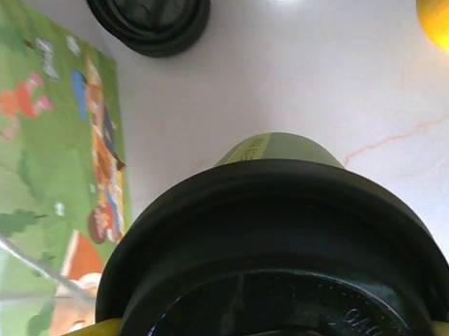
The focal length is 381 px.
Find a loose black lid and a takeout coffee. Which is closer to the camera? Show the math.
Loose black lid: pixel (146, 6), depth ≈ 29.9 cm
Takeout coffee: pixel (274, 303), depth ≈ 7.8 cm
Depths: 7.8 < 29.9
Answer: takeout coffee
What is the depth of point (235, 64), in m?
0.352
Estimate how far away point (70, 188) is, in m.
0.247
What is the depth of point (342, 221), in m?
0.080
